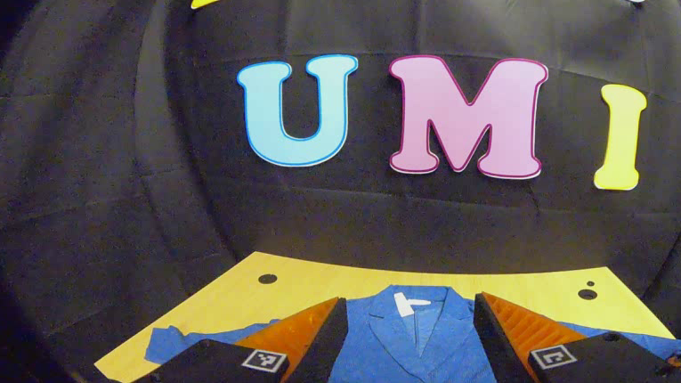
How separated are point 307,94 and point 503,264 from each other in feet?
2.476

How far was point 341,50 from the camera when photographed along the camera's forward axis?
64.2cm

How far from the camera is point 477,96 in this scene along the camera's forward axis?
55.2 centimetres

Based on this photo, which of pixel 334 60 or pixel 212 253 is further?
pixel 212 253

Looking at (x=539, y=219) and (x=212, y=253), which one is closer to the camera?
(x=539, y=219)

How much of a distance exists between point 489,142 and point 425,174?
0.178 m

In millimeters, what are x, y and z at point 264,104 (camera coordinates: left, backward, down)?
(221, -747, -267)

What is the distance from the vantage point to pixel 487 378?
317mm

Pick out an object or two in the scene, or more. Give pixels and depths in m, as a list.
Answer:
- yellow wooden table (228, 305): 0.650 m

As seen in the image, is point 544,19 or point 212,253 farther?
point 212,253

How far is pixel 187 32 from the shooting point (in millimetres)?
754

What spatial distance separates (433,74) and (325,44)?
296 millimetres

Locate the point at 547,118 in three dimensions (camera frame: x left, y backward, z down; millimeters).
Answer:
(-465, -506, -192)

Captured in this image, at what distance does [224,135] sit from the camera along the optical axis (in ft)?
2.725

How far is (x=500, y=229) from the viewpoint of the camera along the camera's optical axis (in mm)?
648

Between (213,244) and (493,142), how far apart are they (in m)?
1.060

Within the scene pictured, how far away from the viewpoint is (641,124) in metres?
0.381

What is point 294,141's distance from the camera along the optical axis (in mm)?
754
